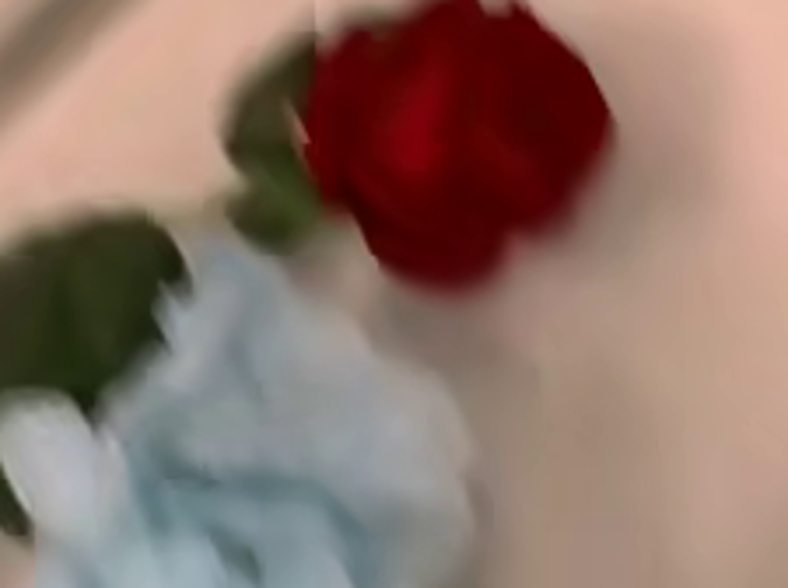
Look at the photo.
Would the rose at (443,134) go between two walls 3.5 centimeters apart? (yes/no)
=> No
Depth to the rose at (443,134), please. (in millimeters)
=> 363
